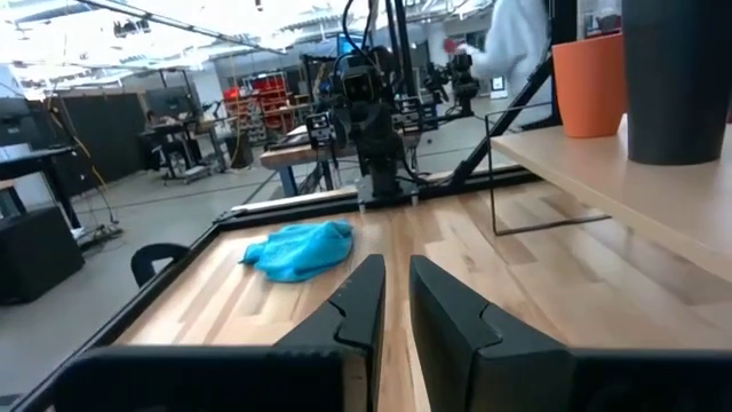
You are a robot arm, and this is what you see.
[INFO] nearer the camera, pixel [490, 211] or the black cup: black cup
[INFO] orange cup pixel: [589, 85]
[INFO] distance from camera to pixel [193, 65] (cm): 488
